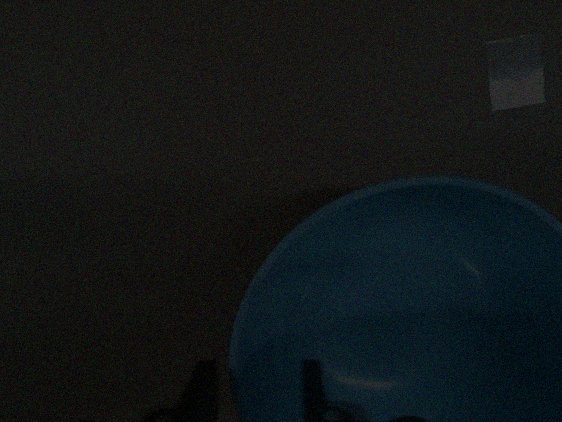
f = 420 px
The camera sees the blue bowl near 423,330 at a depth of 18.3 centimeters.
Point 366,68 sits 18.2 centimeters from the camera.
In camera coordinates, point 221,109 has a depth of 18.4 centimeters.
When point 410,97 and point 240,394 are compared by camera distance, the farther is point 410,97.
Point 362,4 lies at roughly 17.8 centimeters from the camera.
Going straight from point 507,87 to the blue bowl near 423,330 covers 11.3 centimeters.
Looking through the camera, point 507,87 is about 18.3 centimeters away.
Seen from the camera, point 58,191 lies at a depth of 18.9 centimeters.
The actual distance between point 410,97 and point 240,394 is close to 13.9 centimeters.
